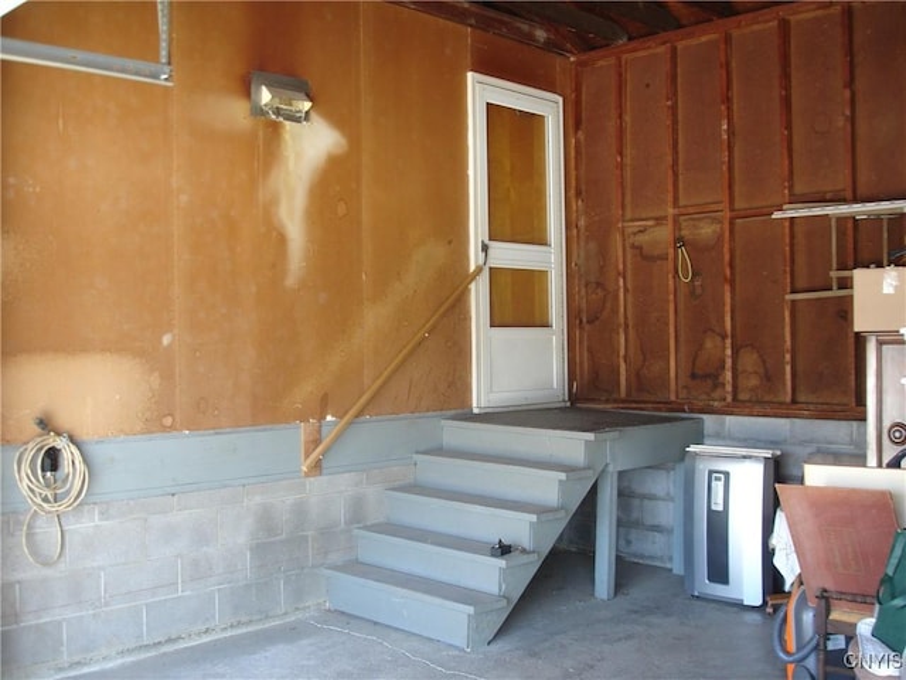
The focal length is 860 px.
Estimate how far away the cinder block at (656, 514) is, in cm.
592.2
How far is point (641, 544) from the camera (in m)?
5.977
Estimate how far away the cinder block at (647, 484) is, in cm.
597.3
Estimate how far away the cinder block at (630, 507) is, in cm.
608.6
